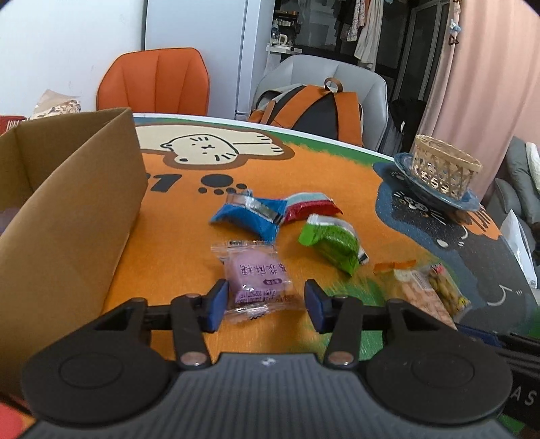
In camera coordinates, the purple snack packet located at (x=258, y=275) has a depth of 5.8 inches.
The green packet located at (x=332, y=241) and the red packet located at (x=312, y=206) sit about 2.3 inches from each other.
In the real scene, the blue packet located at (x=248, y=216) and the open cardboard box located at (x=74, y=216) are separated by 5.2 inches, point to point.
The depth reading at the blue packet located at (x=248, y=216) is 8.0 inches.
